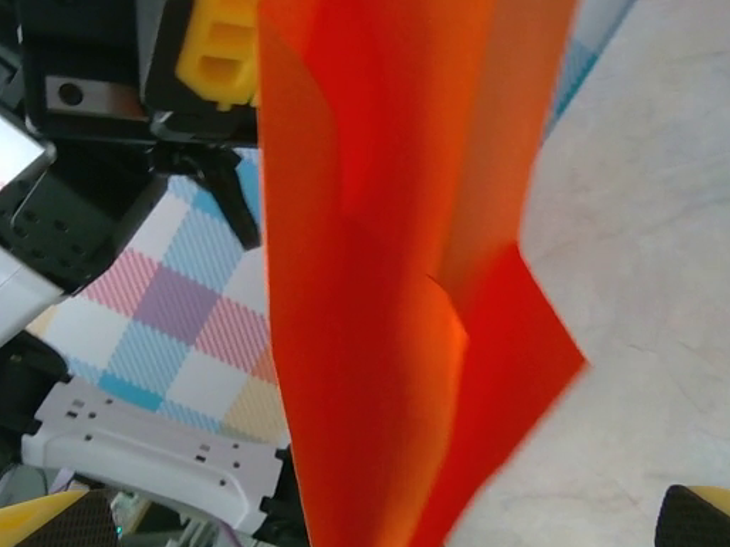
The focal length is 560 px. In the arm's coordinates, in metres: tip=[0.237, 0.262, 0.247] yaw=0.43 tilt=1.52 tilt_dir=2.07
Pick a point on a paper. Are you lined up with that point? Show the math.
Paper: pixel (399, 318)
Going straight down, the gripper lands: right of the picture
Gap right in the picture ≈ 0.020 m (measured parallel to the ground, though from here the point appears left of the landing spot)
Gap up in the picture ≈ 0.025 m
Picture right, in the arm's axes = (cos(yaw), sin(yaw)) = (cos(0.43), sin(0.43)) = (0.909, 0.417)
Picture up, in the arm's axes = (-sin(yaw), cos(yaw)) = (-0.417, 0.909)
Move = gap right × picture right + gap up × picture up = 0.020 × (0.909, 0.417) + 0.025 × (-0.417, 0.909) = (0.008, 0.031) m
Target = tip + move = (0.237, 0.262) + (0.008, 0.031) = (0.245, 0.293) m
Length of the move = √(0.008² + 0.031²) = 0.032 m
Lined up (within 0.02 m)? 0.032 ≥ 0.02, so no
